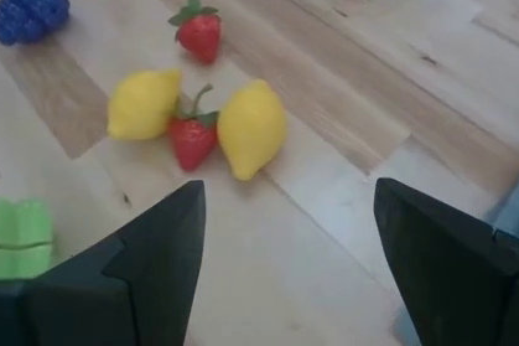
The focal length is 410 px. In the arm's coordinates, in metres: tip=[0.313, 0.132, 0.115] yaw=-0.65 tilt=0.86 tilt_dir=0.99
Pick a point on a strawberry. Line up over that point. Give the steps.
Strawberry: pixel (197, 19)
Spot straight below the gripper: (289, 272)
Error right in the picture: about -0.061 m
Error up in the picture: about 0.172 m
Picture right, in the arm's axes = (cos(yaw), sin(yaw)) = (cos(-0.65), sin(-0.65)) = (0.796, -0.605)
Picture up, in the arm's axes = (-sin(yaw), cos(yaw)) = (0.605, 0.796)
Move = error right * picture right + error up * picture up = -0.061 * (0.796, -0.605) + 0.172 * (0.605, 0.796) = (0.056, 0.174) m
New position = tip + move = (0.313, 0.132) + (0.056, 0.174) = (0.369, 0.306) m
Distance to move = sqrt(0.056^2 + 0.174^2) = 0.183 m
Already lined up (within 0.02 m)? 0.183 >= 0.02, so no
